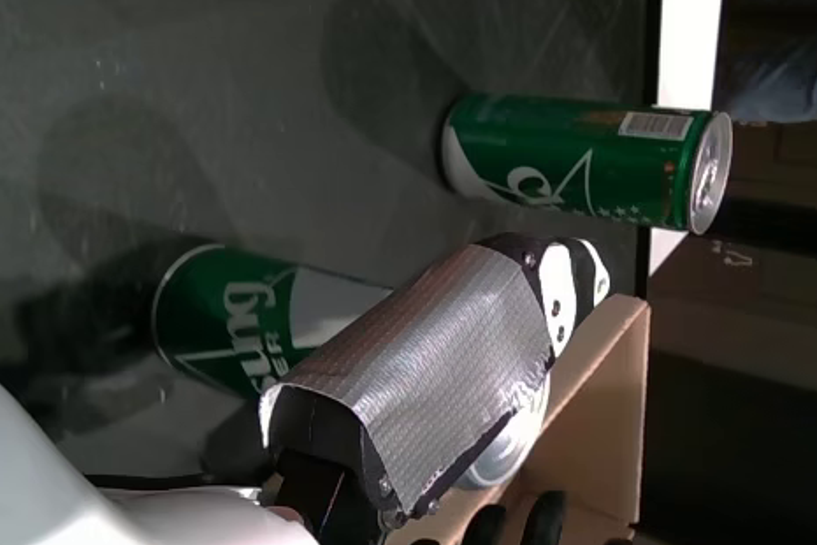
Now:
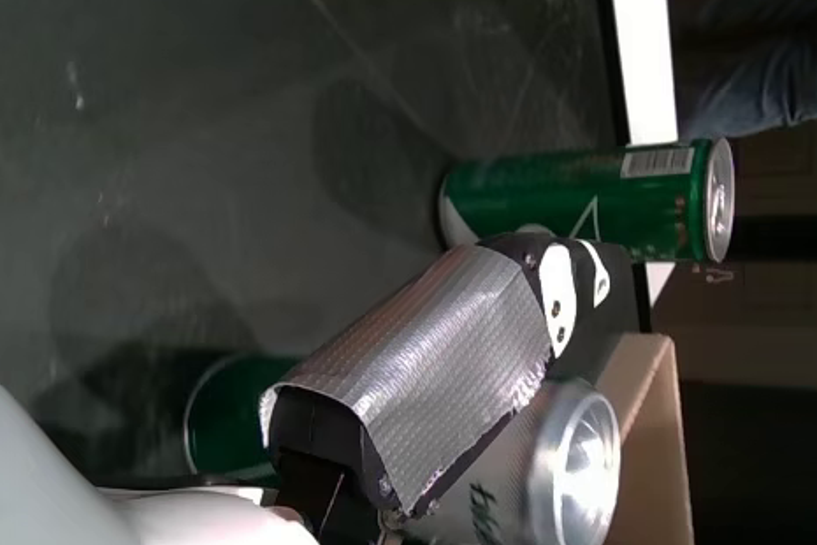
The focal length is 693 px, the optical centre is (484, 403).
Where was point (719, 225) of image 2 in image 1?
[706, 199]
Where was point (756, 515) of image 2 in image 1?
[729, 502]
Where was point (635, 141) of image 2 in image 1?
[661, 104]
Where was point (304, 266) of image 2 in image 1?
[296, 168]
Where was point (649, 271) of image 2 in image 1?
[653, 238]
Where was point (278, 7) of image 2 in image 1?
out of view
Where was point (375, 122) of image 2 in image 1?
[389, 37]
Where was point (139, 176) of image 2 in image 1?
[141, 50]
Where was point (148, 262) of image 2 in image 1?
[139, 136]
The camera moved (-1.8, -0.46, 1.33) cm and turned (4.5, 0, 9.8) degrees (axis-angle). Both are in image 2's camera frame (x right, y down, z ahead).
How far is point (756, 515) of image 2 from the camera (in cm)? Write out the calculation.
Match in image 1: (729, 502)
Lens distortion: small
Corrected for the turn = (729, 502) rotated by (-4.5, 0, -9.8) degrees = (750, 514)
Parallax in x = 750 − 756 = -6 px, too small to triangulate
Estimated depth ≈ 259.3 cm
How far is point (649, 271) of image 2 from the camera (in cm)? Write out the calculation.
Match in image 1: (653, 238)
Lens distortion: small
Corrected for the turn = (653, 238) rotated by (-4.5, 0, -9.8) degrees = (625, 269)
Parallax in x = 625 − 649 = -24 px
Pixels from centre = 625 − 484 = 141 px
Depth = (focal length × move right − pixels from centre × move ahead) ÷ parallax = (693 × (-1.8) − 141 × 1.33) ÷ (-24) = (-1247.4 − 187.53) ÷ (-24) = -1434.93 ÷ (-24) = 59.8 cm
